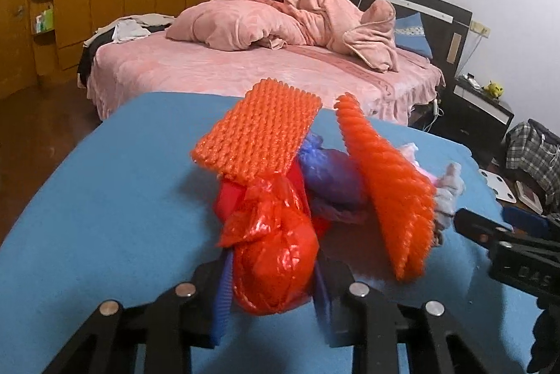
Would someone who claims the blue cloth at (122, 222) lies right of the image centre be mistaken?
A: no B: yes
B: yes

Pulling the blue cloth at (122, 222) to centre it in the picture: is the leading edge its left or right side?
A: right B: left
A: right

